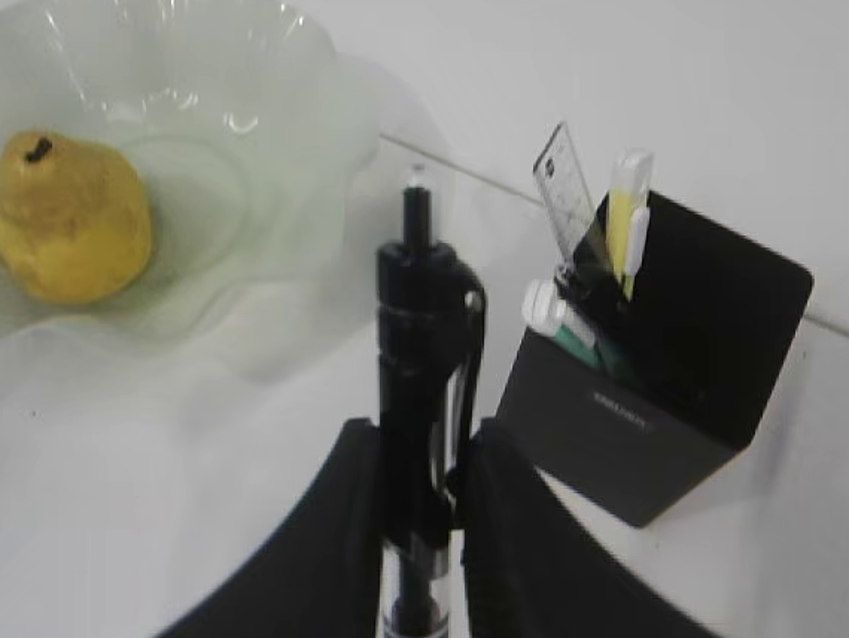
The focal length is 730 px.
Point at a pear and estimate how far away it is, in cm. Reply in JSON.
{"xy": [66, 218], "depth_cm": 29.4}
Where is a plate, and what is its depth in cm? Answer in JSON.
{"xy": [247, 122], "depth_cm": 39.4}
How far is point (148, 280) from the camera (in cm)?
34.9
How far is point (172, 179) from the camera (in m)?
0.382
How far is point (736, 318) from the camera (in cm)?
24.9
